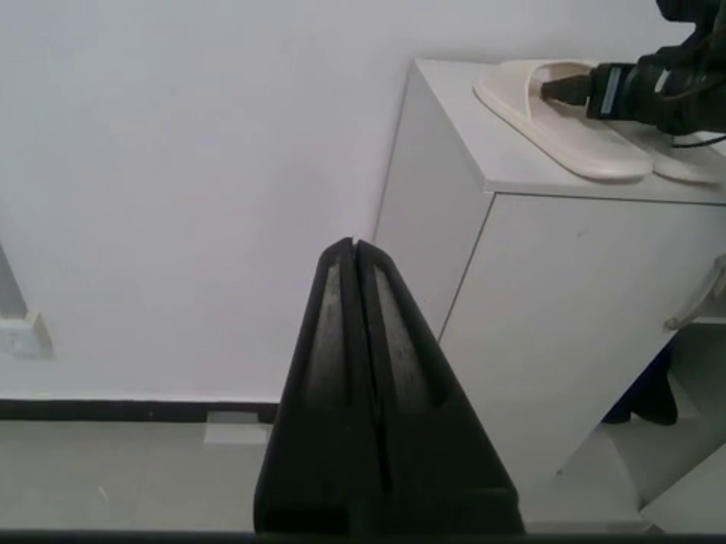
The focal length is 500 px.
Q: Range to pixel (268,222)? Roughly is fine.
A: 70 cm
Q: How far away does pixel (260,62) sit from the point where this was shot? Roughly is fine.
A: 56 cm
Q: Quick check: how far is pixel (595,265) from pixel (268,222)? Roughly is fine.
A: 43 cm
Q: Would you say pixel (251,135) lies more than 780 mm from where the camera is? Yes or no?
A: no
